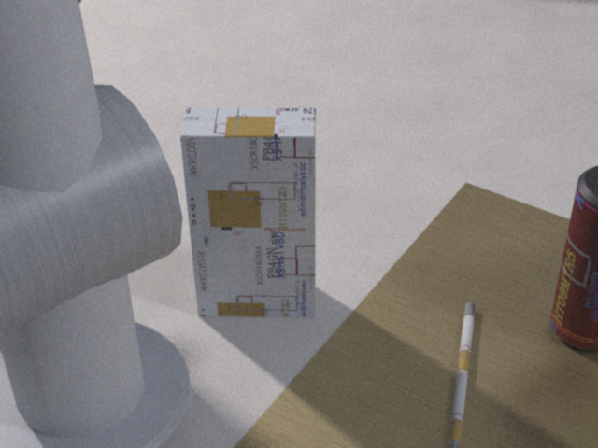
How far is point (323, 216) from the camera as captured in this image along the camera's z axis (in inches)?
34.31

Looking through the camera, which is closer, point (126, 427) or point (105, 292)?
point (105, 292)

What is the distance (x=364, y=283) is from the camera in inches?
31.75

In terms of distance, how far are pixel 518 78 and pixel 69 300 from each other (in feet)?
1.992

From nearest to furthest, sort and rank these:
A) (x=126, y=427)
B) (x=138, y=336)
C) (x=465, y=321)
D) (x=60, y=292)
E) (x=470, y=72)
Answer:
(x=60, y=292), (x=126, y=427), (x=138, y=336), (x=465, y=321), (x=470, y=72)

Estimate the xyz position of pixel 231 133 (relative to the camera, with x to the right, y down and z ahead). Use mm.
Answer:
(-44, -60, 677)

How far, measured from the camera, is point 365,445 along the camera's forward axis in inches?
26.88

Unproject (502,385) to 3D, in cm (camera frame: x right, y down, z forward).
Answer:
(14.2, 11.2, 72.2)

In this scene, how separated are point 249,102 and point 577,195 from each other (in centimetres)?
41.3

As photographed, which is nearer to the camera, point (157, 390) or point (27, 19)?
point (27, 19)

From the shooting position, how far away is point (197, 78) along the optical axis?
1045 mm

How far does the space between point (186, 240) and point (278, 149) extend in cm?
19.6

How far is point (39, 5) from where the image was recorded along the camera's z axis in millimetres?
482

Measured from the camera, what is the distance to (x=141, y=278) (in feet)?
2.668

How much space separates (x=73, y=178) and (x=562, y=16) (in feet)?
2.473

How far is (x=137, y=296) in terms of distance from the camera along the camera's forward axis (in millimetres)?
798

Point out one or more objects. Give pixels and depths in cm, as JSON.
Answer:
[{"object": "box", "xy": [251, 210], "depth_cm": 71.3}]

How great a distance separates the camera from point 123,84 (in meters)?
1.038
